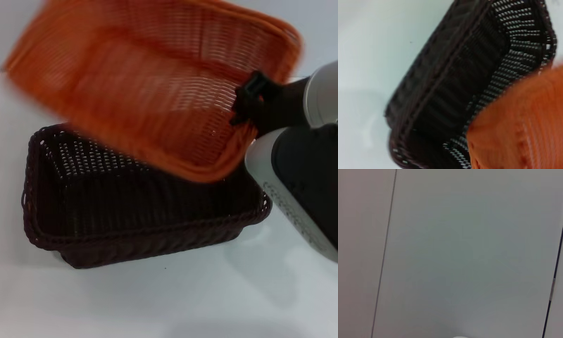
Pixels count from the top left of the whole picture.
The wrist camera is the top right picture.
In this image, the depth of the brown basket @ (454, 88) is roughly 374 millimetres.
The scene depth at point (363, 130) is 301 millimetres.
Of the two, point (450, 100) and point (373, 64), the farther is point (450, 100).
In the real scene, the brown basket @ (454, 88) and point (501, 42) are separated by 133 millimetres, point to point.
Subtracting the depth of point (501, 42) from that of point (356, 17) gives -149 millimetres.
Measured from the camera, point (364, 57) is 280 millimetres away.
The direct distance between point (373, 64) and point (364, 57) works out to 14 millimetres.
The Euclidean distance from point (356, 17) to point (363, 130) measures 151 millimetres.
